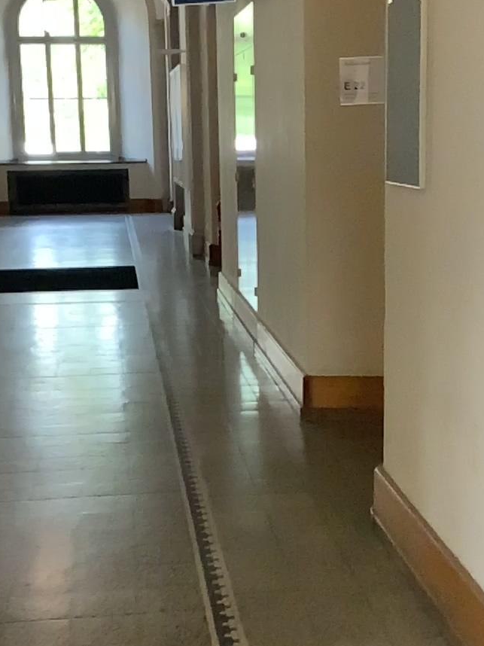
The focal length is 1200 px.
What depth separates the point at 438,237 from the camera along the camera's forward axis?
348cm

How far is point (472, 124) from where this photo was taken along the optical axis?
3.13 metres

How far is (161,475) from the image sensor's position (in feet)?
16.3

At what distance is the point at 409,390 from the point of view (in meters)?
3.87

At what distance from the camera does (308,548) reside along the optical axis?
4.10m

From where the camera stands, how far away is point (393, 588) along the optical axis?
3751mm

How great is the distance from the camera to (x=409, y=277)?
3.82 meters

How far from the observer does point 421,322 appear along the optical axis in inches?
146
